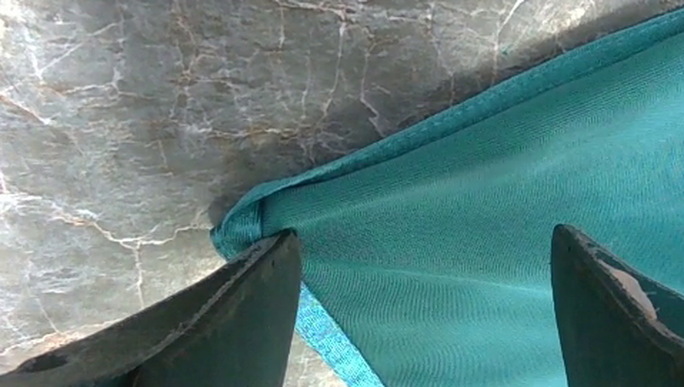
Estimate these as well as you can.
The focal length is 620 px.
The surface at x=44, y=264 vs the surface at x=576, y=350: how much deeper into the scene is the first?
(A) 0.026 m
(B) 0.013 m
A

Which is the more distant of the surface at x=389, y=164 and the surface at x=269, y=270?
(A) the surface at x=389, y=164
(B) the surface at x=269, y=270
A

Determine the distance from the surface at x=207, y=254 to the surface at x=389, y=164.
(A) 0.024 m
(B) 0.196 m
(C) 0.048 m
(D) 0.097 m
C

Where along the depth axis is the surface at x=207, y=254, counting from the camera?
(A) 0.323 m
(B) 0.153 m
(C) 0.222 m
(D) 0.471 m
B

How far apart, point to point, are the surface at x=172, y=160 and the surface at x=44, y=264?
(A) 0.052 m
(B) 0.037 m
B

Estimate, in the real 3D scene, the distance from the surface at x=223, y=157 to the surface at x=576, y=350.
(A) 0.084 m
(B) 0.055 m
A

